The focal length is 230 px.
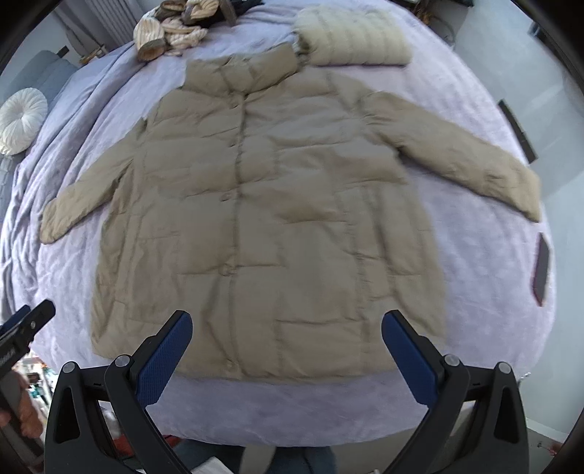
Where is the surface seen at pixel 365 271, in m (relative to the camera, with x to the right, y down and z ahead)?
(0.096, 0.027, 0.260)

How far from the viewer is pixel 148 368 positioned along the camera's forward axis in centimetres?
6.4

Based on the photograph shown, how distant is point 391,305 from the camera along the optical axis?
24.6 cm

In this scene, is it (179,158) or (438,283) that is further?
(179,158)

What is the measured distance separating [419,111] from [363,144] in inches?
7.01

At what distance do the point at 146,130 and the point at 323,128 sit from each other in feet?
1.14

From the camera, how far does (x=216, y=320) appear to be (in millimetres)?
258

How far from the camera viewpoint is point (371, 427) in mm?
236

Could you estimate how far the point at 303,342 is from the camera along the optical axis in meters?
0.24

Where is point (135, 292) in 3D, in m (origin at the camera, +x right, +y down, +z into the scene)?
(-0.231, 0.067, 0.287)

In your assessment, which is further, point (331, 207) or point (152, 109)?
point (152, 109)

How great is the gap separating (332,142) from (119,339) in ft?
1.48

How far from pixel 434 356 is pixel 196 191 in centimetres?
34.0

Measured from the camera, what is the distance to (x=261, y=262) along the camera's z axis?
0.910ft

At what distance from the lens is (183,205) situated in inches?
12.25

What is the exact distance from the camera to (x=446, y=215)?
29.4cm

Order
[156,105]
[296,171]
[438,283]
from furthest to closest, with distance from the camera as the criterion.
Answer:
[156,105], [296,171], [438,283]
